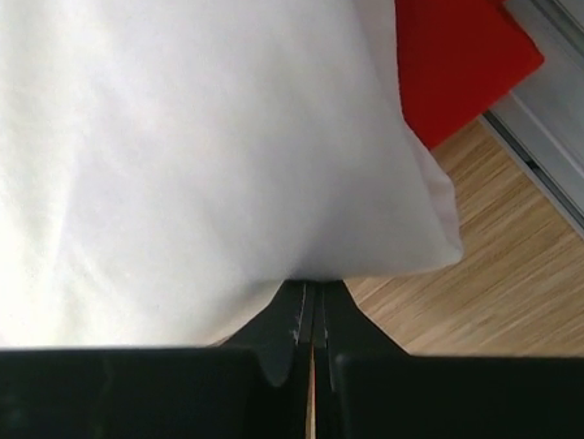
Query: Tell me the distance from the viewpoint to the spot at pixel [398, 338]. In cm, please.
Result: 19.3 cm
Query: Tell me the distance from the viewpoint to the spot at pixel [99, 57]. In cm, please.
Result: 14.8 cm
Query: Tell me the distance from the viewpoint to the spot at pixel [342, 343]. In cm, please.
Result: 8.8 cm
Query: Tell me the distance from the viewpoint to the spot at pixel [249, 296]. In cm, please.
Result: 13.7 cm
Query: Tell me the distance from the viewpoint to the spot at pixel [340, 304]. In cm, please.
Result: 11.1 cm
